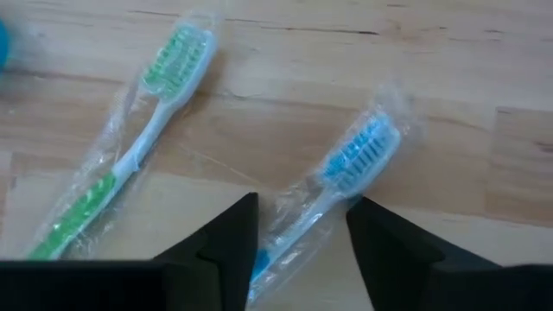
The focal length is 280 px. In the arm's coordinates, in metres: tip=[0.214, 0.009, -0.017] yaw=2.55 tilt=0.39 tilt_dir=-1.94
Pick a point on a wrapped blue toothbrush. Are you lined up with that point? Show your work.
Wrapped blue toothbrush: pixel (350, 168)
Where the gripper would land: (304, 205)
Error right in the image ≈ 0.016 m
Error up in the image ≈ 0.013 m
Image right, in the arm's axes = (cos(yaw), sin(yaw)) = (cos(2.55), sin(2.55)) = (-0.830, 0.558)
Image up, in the arm's axes = (-sin(yaw), cos(yaw)) = (-0.558, -0.830)
Move = error right * image right + error up * image up = 0.016 * (-0.830, 0.558) + 0.013 * (-0.558, -0.830) = (-0.021, -0.002) m
Goal = tip + move = (0.214, 0.009) + (-0.021, -0.002) = (0.193, 0.007) m
Distance to move = sqrt((-0.021)^2 + (-0.002)^2) = 0.021 m
Lined up (within 0.02 m)? 0.021 >= 0.02, so no
